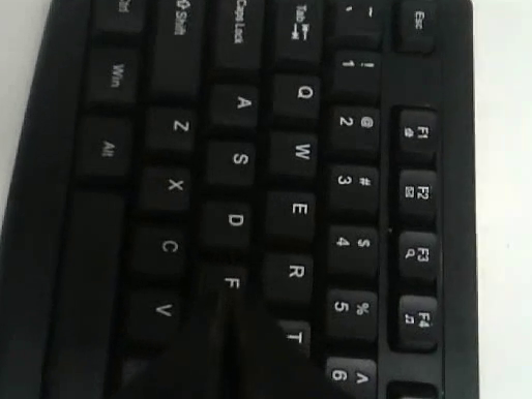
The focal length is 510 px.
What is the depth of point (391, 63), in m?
0.163
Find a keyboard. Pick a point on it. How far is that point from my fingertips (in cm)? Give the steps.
Where the fingertips would meet: at (230, 355), depth ≈ 12.0 cm
Keyboard: at (259, 141), depth ≈ 15.8 cm
Ahead = object depth − fingertip depth = 15.8 − 12.0 = 3.8 cm
Right of the fingertips ≈ 1.0 cm
Down from the fingertips ≈ -5.6 cm
Straight-line distance = √(ahead² + right² + down²) = √(3.8² + 1.0² + (-5.6)²) = 6.8 cm
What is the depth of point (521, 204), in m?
0.177
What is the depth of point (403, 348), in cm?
14.7
